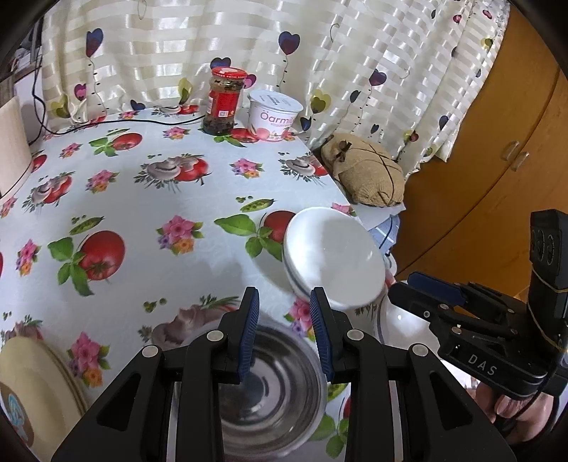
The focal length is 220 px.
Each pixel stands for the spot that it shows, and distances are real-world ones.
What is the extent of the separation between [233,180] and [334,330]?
0.950 ft

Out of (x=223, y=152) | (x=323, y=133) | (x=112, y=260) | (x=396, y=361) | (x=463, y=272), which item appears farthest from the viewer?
(x=463, y=272)

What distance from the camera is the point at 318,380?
0.15 metres

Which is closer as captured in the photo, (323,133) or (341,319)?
(341,319)

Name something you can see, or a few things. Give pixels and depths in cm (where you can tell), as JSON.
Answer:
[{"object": "yogurt tub", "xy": [273, 117], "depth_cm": 37.8}, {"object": "white dish", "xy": [401, 320]}, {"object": "red-lidded jar", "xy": [224, 103], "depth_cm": 33.3}, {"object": "steel bowl", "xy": [270, 391], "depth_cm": 17.1}]

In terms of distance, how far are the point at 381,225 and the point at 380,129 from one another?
39.4 cm

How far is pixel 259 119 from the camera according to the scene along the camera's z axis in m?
0.39

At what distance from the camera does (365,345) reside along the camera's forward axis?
0.07m

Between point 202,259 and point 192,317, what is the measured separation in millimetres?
67

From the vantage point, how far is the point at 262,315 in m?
0.22

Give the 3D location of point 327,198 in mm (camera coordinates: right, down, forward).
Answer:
(76, -69, 365)

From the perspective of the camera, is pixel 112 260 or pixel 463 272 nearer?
pixel 112 260

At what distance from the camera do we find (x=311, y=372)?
161mm

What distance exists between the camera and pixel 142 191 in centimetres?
25.6

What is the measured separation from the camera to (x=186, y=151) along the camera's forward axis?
335 millimetres

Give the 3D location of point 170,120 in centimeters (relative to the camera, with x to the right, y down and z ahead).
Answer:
(-24.6, -25.9, 38.4)

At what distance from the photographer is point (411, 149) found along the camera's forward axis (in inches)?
27.46

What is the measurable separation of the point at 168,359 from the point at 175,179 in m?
0.29
